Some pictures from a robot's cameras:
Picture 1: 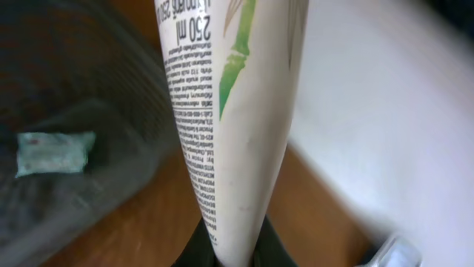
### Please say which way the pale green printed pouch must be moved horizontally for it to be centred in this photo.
right

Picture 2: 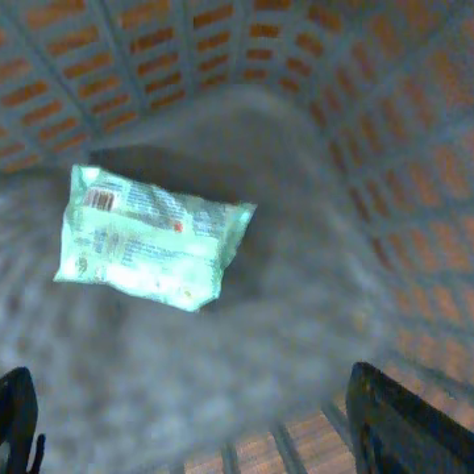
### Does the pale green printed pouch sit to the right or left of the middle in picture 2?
left

